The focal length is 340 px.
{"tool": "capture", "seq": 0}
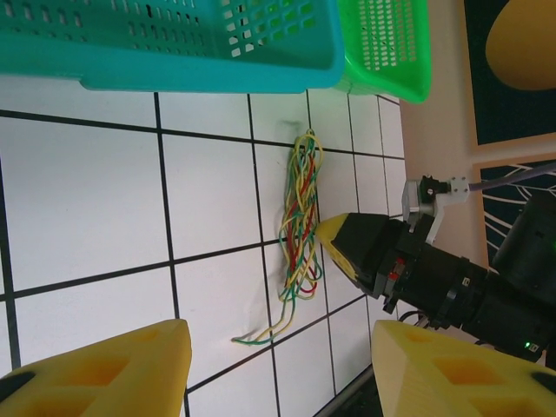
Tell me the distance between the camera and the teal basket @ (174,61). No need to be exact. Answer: Looks like 15 centimetres.
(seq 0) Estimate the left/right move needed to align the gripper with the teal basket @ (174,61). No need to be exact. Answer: Estimate: 5 centimetres left.
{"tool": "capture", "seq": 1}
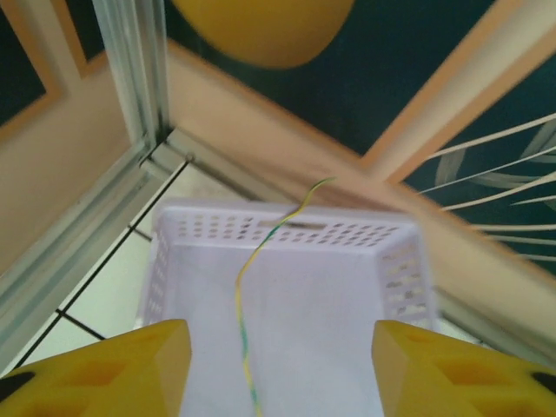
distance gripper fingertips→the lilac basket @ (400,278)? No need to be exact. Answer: Approximately 29 centimetres.
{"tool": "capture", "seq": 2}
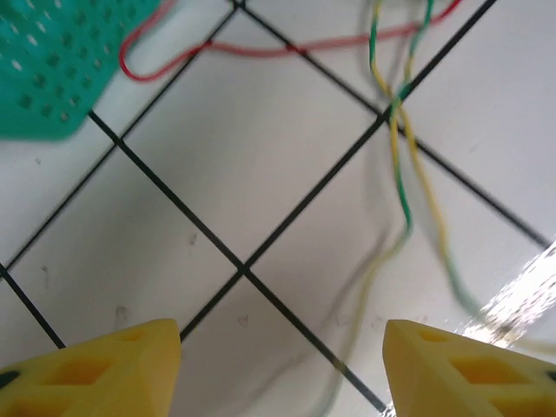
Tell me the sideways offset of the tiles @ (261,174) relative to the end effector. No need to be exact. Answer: From here, 1 centimetre left.
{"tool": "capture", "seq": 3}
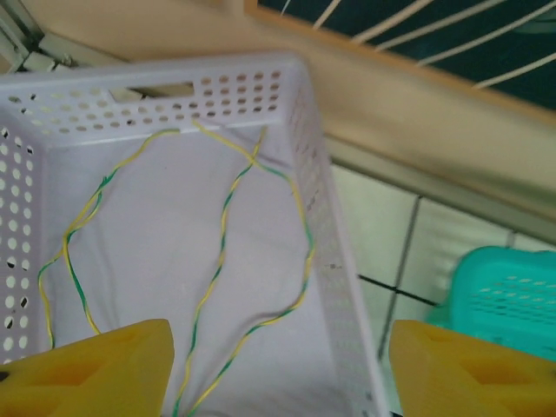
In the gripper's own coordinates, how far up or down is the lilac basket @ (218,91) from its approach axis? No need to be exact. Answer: 3 centimetres up in the tool frame.
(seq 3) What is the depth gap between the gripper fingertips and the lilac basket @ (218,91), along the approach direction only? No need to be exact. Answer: Estimated 24 centimetres.
